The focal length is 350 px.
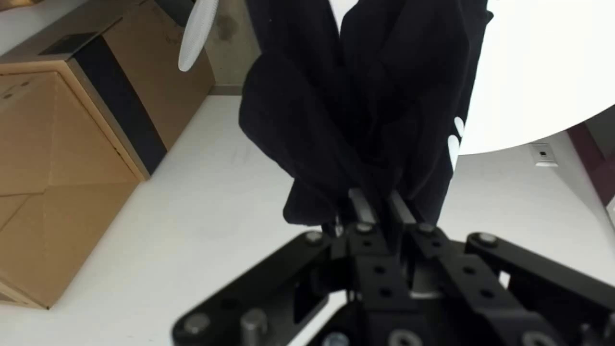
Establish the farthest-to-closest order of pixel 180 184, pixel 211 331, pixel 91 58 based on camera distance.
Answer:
1. pixel 180 184
2. pixel 91 58
3. pixel 211 331

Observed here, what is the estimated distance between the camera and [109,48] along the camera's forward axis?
119.4cm

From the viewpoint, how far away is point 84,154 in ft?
3.937

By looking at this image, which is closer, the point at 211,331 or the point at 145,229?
the point at 211,331

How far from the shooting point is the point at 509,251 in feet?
0.379

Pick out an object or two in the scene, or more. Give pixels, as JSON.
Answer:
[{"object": "black shirt", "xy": [364, 105]}]

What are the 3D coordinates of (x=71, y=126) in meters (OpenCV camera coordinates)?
(-0.760, -0.152, 1.140)

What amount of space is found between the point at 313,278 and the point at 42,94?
4.045 ft

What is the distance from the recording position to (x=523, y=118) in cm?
89.7

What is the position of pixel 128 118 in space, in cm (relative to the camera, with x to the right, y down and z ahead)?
(-66.3, -20.1, 131.2)

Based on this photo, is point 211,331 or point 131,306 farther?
point 131,306

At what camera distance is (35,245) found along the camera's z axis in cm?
106.7

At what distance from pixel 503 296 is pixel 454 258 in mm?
18

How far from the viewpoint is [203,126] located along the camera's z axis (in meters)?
1.723

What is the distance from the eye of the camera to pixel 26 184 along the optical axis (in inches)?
40.59

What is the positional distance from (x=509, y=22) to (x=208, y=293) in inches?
41.52

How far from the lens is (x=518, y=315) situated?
83 mm

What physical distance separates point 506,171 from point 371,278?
1337 mm
